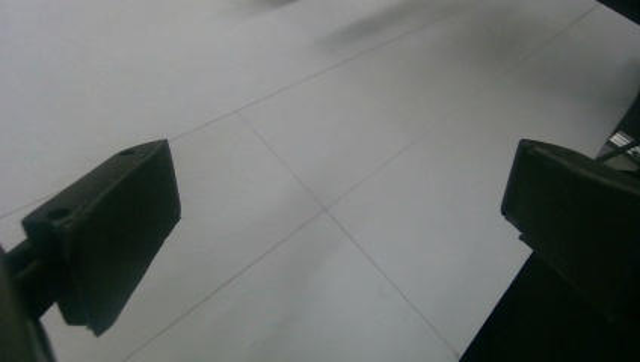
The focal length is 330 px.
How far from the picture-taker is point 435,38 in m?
0.33

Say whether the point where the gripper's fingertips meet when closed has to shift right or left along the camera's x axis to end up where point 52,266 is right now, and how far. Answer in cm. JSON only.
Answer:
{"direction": "left", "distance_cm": 4.8}

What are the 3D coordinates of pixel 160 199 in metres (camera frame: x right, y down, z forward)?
(-0.036, 0.004, 0.074)

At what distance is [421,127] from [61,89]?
0.25m

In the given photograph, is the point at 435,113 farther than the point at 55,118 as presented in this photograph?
Yes

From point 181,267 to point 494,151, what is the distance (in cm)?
24.1

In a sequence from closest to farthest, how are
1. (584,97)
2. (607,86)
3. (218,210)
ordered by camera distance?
1. (218,210)
2. (584,97)
3. (607,86)

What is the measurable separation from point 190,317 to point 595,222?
0.16 metres

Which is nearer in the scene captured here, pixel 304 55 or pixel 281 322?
pixel 281 322

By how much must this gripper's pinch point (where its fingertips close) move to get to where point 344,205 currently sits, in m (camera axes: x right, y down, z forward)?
(0.011, 0.020, 0.098)

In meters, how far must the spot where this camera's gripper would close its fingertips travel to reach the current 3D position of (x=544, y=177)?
0.06

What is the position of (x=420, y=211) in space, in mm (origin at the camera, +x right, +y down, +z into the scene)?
(66, 20, 216)

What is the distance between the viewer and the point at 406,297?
0.18m

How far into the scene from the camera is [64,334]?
140mm

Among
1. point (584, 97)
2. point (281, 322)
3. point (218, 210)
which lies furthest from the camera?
point (584, 97)

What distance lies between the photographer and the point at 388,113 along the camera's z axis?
0.843ft

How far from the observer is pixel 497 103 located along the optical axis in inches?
11.68

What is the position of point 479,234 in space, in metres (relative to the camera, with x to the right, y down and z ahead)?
(0.106, 0.035, 0.217)

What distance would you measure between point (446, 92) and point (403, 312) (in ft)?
0.64

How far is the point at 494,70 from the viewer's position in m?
0.32

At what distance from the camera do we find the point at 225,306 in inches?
6.32

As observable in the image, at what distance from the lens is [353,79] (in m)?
0.27

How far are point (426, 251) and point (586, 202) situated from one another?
142mm

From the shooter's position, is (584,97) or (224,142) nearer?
(224,142)

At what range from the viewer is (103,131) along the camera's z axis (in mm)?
195

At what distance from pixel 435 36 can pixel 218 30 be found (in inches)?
8.32

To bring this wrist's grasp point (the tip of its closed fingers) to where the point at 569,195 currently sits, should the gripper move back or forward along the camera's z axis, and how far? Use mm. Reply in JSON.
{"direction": "back", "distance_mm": 39}
